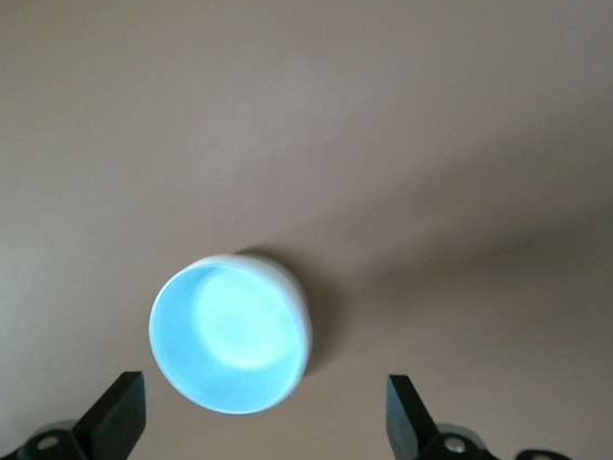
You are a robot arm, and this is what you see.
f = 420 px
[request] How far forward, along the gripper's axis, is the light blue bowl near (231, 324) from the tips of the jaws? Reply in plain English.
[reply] Along the gripper's pointing direction, the light blue bowl near (231, 324) lies ahead of the fingertips by 7 in.
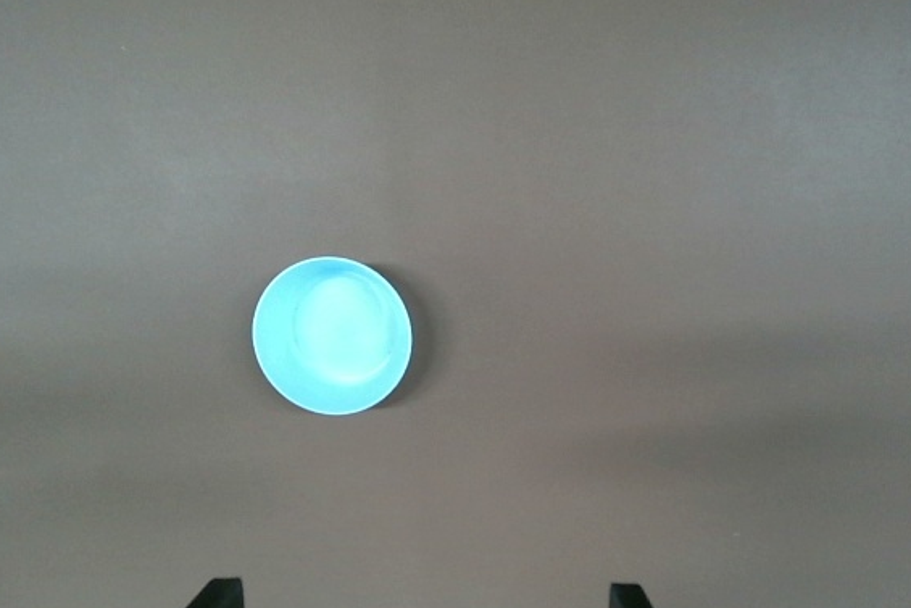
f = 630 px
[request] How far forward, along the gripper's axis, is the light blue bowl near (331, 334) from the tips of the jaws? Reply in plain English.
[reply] Along the gripper's pointing direction, the light blue bowl near (331, 334) lies ahead of the fingertips by 14 in.
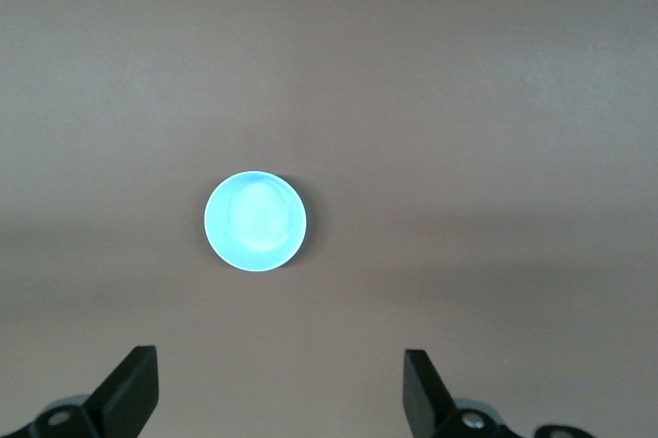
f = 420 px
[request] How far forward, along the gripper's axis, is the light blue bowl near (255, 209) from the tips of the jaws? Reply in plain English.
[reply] Along the gripper's pointing direction, the light blue bowl near (255, 209) lies ahead of the fingertips by 15 in.
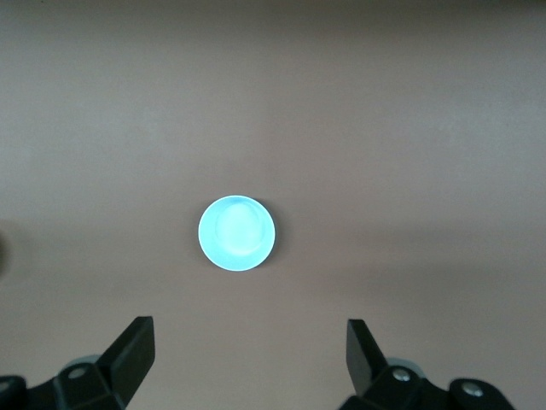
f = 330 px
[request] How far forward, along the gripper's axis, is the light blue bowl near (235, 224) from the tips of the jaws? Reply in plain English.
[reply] Along the gripper's pointing direction, the light blue bowl near (235, 224) lies ahead of the fingertips by 15 in.
